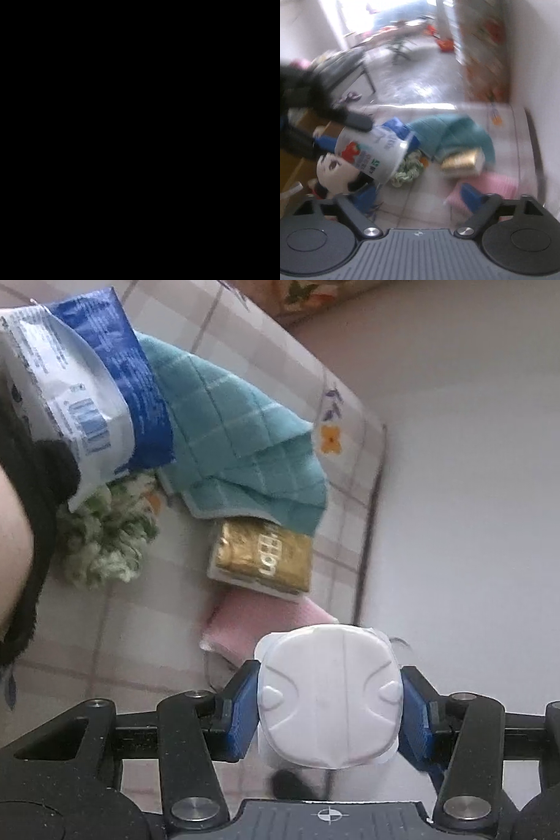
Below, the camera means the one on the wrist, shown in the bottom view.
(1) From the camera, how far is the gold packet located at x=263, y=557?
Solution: The depth is 32.1 cm.
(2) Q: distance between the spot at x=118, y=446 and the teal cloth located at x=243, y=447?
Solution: Best guess: 9.5 cm.
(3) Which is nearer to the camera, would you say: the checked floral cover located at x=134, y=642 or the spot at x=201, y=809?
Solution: Going with the spot at x=201, y=809.
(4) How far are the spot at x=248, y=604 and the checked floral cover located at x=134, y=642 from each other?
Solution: About 8.7 cm, straight-line.
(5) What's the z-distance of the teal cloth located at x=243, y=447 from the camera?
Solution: 30.5 cm from the camera.
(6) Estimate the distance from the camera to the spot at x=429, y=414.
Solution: It's roughly 48.6 cm from the lens.
